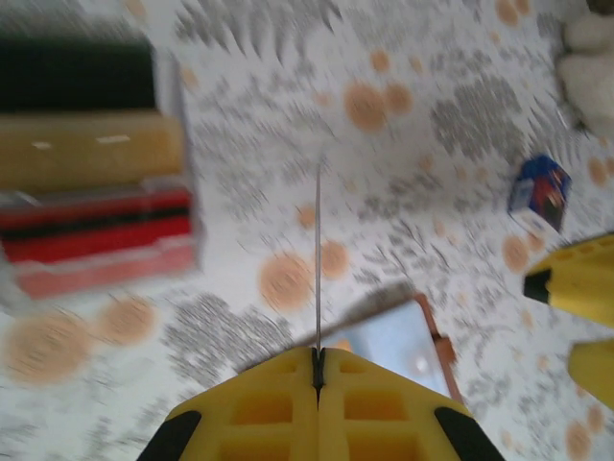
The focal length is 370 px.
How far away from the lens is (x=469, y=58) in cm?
41.2

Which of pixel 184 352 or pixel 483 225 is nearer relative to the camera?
pixel 184 352

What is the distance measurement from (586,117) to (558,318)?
260 mm

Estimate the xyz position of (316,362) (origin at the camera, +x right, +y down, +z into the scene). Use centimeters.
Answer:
(0.1, 2.9, 8.1)

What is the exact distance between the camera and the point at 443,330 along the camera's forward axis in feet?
1.080

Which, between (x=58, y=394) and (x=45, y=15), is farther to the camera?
(x=45, y=15)

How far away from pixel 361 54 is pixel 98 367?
0.322m

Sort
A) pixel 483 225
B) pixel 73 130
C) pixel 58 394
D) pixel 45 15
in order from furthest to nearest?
pixel 483 225
pixel 45 15
pixel 58 394
pixel 73 130

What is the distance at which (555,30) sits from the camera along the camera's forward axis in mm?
506

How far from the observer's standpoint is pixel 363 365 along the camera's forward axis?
0.262ft

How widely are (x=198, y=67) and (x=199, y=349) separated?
7.79 inches

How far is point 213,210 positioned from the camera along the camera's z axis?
0.258 metres

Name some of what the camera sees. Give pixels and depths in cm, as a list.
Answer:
- holder (403, 336): 28.1 cm

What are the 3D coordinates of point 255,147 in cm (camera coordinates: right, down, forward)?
(-4.1, -6.3, 28.1)

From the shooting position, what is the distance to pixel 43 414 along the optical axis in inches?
7.84

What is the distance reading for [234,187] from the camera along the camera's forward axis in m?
0.268

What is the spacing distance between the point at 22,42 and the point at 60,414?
0.186 meters

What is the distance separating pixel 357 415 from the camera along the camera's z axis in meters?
0.071
